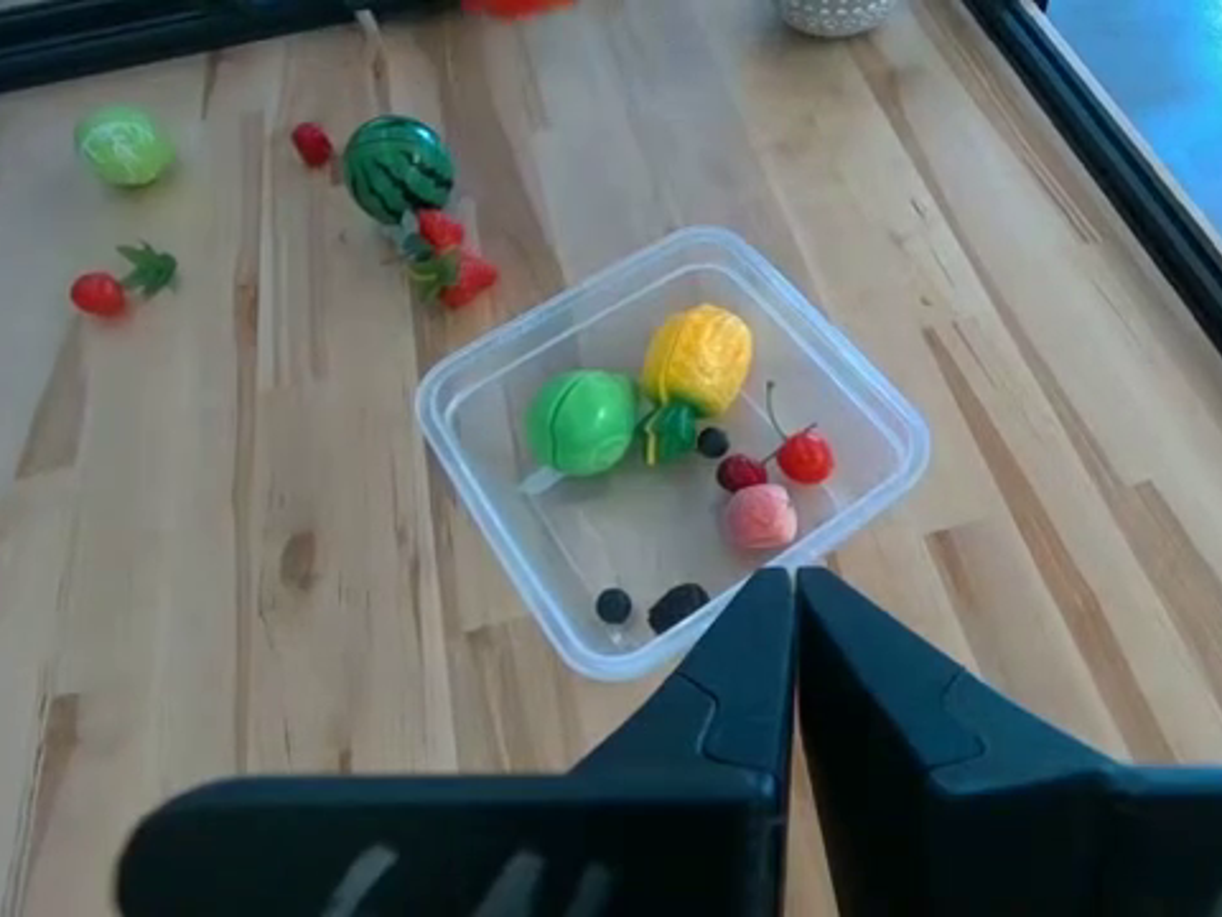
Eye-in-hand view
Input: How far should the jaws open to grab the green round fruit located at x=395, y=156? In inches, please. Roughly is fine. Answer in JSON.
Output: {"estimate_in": 2}
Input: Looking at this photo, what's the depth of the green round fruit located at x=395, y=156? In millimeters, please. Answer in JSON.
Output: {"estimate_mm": 451}
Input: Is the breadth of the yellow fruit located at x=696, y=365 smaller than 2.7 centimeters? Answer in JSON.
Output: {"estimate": false}
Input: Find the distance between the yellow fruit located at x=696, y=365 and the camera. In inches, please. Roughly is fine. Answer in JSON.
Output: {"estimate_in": 15}
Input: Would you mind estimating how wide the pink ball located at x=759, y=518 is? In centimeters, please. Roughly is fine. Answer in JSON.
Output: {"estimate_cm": 3}
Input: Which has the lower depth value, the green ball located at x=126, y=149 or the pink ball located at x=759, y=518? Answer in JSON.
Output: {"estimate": "pink ball"}
